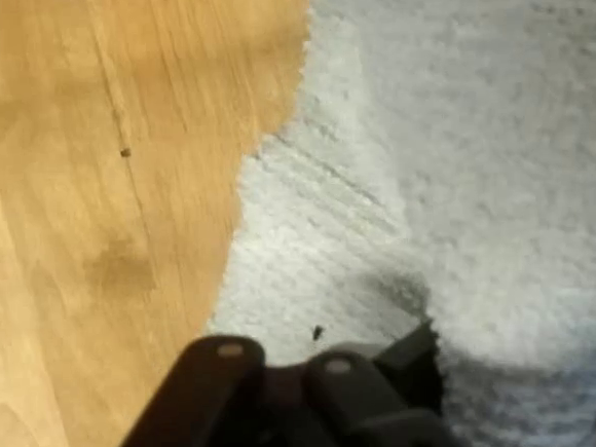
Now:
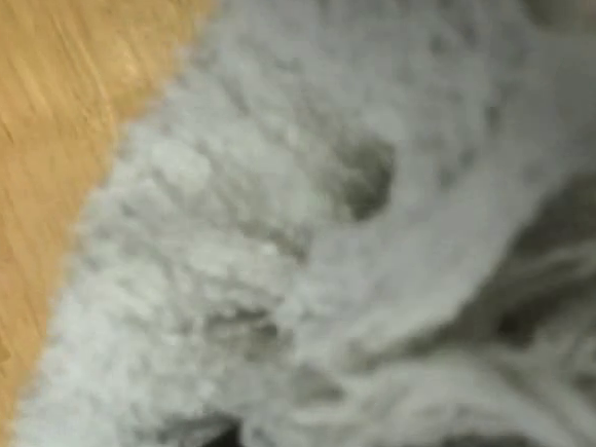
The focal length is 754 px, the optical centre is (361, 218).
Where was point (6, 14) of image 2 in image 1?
[199, 46]
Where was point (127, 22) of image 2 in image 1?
[277, 59]
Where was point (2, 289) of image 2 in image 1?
[160, 238]
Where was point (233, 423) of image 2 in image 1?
moved
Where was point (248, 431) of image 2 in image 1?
moved
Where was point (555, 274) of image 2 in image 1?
moved
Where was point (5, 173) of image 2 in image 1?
[177, 154]
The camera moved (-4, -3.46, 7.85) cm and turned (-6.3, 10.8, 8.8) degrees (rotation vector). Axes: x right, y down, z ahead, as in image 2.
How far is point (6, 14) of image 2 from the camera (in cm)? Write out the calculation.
Match in image 1: (199, 46)
Lens distortion: small
Without the rotation = (199, 46) rotated by (6.3, -10.8, -8.8) degrees = (0, -17)
Shift in y = -17 - 14 = -31 px
Pixels from centre = -17 - 218 = -235 px
Depth = (focal length · move down - pixels from centre · move ahead) / shift = (754 · (-3.46) - (-235) · 7.85) / (-31) = (-2608.84 - (-1844.75)) / (-31) = -764.09 / (-31) = 24.6 cm
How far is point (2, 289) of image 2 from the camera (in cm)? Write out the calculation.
Match in image 1: (160, 238)
Lens distortion: small
Without the rotation = (160, 238) rotated by (6.3, -10.8, -8.8) degrees = (-3, 198)
Shift in y = 198 - 289 = -91 px
Pixels from centre = 198 - 218 = -20 px
Depth = (focal length · move down - pixels from centre · move ahead) / shift = (754 · (-3.46) - (-20) · 7.85) / (-91) = (-2608.84 - (-157)) / (-91) = -2451.84 / (-91) = 26.9 cm
